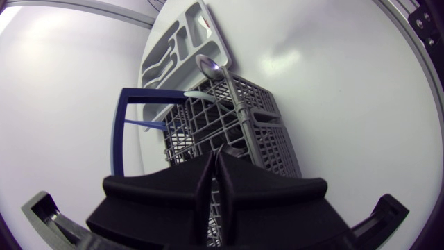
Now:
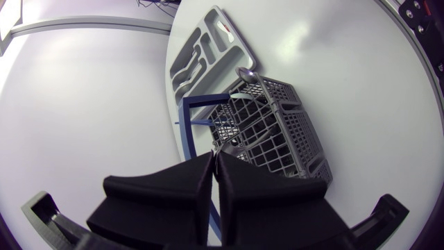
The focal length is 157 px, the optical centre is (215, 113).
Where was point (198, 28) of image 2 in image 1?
[177, 22]
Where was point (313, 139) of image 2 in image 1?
[291, 162]
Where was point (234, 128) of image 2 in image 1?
[189, 137]
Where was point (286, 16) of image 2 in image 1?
[274, 14]
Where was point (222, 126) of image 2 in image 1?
[175, 133]
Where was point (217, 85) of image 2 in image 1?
[186, 84]
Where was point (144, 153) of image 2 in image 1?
[105, 151]
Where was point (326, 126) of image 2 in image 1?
[309, 146]
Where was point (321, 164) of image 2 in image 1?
hidden
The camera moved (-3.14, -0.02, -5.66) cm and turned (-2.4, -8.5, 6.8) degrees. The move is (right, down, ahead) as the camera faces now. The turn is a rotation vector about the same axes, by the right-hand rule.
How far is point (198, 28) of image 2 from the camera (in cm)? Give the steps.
In image 1: (177, 22)
Lens distortion: too large to triangulate
Depth ≈ 49.1 cm
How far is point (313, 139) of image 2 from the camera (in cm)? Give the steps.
In image 1: (291, 162)
Lens distortion: too large to triangulate
Depth ≈ 22.7 cm
